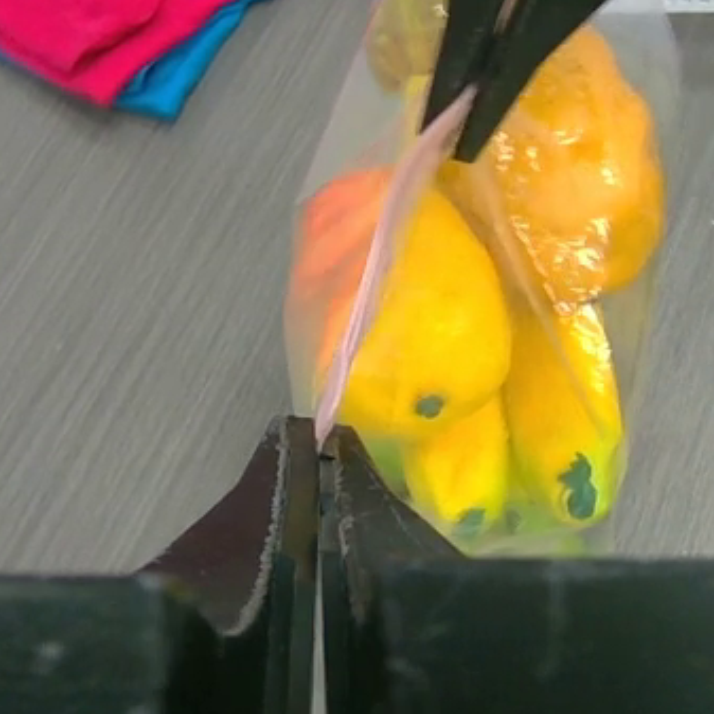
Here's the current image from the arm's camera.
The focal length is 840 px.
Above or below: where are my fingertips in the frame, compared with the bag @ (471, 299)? below
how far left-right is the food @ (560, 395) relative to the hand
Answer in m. right by 0.064
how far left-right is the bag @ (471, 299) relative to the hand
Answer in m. right by 0.038
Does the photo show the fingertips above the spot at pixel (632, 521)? yes
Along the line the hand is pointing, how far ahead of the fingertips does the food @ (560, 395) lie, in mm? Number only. 49
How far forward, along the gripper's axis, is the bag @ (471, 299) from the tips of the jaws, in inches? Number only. 2.3
